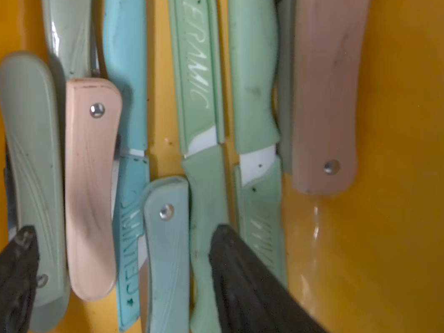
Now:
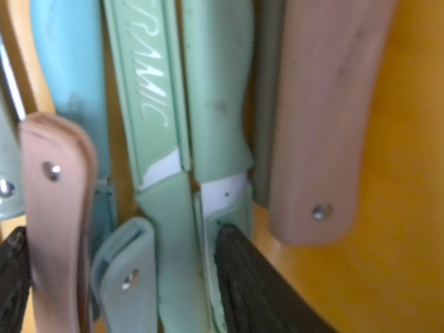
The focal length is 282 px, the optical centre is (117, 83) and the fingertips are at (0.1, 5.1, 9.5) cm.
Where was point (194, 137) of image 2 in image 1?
[234, 117]
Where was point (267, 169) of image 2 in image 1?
[289, 140]
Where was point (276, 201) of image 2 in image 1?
[295, 163]
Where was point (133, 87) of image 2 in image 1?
[186, 78]
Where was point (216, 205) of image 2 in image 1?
[252, 175]
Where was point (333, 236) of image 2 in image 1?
[342, 186]
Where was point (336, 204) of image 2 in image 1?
[341, 161]
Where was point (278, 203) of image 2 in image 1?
[297, 164]
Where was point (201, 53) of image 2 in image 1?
[242, 52]
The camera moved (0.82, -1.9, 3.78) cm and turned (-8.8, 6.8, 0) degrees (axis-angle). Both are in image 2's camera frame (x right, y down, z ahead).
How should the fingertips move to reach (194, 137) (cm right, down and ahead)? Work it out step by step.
Same point in image 1: (234, 117)
Lens distortion: small
Corrected for the turn = (234, 117) rotated by (8.8, -6.8, 0) degrees = (196, 73)
Disparity in y = 73 − 137 = -64 px
Pixels from centre = 73 − 83 = -10 px
Depth = (focal length × move down − pixels from centre × move ahead) / disparity = (282 × (-1.9) − (-10) × 3.78) / (-64) = (-535.8 − (-37.8)) / (-64) = -498 / (-64) = 7.8 cm
Right of the camera = (x − centre x) × depth / focal length = (194 − 117) × 7.8 / 282 = 2.1 cm
Down from the camera = (y − centre y) × depth / focal length = (137 − 83) × 7.8 / 282 = 1.5 cm
From the fingertips = (right, down, depth) − fingertips = (2.1, 1.5, 7.8) − (0.1, 5.1, 9.5) = (2.0, -3.6, -1.7) cm
Between the fingers? no
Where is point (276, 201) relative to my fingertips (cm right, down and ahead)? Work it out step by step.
Same point in image 1: (295, 163)
Lens distortion: small
Corrected for the turn = (295, 163) rotated by (8.8, -6.8, 0) degrees = (247, 114)
Disparity in y = 114 − 201 = -87 px
Pixels from centre = 114 − 83 = 31 px
Depth = (focal length × move down − pixels from centre × move ahead) / disparity = (282 × (-1.9) − 31 × 3.78) / (-87) = (-535.8 − 117.18) / (-87) = -652.98 / (-87) = 7.5 cm
Right of the camera ≈ 4.3 cm
Down from the camera ≈ 2.9 cm
From the fingertips = (right, down, depth) − fingertips = (4.3, 2.9, 7.5) − (0.1, 5.1, 9.5) = (4.2, -2.2, -2.0) cm
Between the fingers? no
